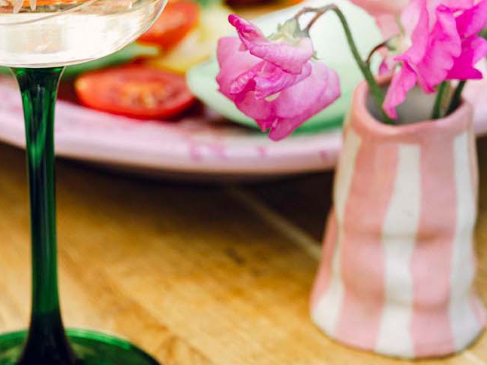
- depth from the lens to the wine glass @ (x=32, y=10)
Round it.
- roughly 63 centimetres
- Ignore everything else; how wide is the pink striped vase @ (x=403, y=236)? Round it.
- roughly 5 centimetres
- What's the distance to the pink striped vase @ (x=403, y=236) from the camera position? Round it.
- roughly 72 centimetres
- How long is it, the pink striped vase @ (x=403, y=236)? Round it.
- roughly 7 centimetres
